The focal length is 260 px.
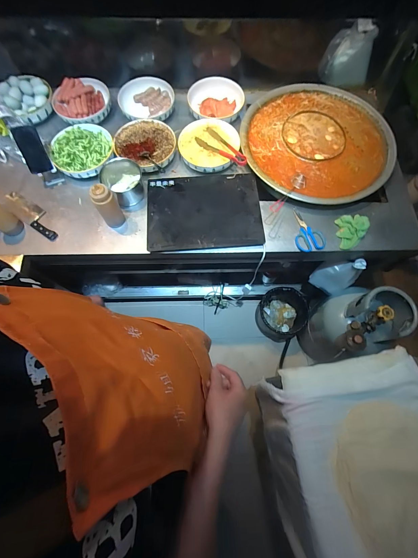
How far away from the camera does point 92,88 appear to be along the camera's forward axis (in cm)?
106.1

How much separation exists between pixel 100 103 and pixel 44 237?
610 mm

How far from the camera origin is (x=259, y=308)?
1481 millimetres

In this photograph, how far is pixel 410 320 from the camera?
3.062ft

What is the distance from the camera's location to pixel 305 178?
941 mm

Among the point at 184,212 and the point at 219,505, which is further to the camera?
the point at 219,505

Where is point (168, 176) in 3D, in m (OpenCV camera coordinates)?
(-0.152, -0.386, 0.987)

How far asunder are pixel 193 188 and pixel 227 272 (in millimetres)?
442

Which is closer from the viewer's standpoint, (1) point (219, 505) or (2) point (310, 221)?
(2) point (310, 221)

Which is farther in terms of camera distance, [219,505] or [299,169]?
[219,505]

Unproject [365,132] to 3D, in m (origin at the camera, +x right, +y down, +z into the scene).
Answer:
(0.613, -0.574, 1.007)

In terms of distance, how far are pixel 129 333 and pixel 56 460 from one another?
0.591 feet

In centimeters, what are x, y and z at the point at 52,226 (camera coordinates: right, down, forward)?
(-55.4, -18.7, 93.7)

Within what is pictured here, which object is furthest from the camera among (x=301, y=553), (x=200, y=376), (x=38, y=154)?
(x=38, y=154)

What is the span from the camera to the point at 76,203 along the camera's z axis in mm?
960

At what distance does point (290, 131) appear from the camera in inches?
40.12

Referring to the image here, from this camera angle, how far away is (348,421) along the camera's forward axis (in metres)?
0.626

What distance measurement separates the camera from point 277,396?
679 millimetres

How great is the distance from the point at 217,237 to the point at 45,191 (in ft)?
2.217

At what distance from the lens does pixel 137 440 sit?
254 mm

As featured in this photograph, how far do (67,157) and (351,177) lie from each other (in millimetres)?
1033

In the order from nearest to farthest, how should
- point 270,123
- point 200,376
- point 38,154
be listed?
point 200,376 < point 38,154 < point 270,123

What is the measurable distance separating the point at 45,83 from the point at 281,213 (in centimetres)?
105.4
